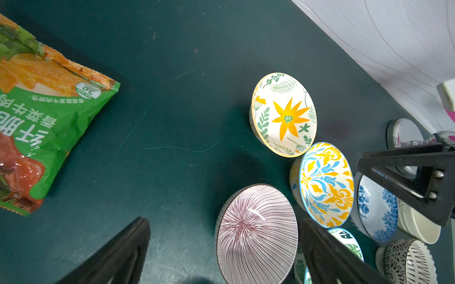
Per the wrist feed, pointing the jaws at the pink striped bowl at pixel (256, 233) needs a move down.
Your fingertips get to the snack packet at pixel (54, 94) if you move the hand 6 inches left, 2 inches up and 4 inches forward.
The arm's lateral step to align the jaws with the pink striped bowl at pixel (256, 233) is 2 inches right.
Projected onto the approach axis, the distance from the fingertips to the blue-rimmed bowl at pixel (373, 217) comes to 5 inches.
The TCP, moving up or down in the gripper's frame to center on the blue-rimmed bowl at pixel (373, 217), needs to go 7 inches down.
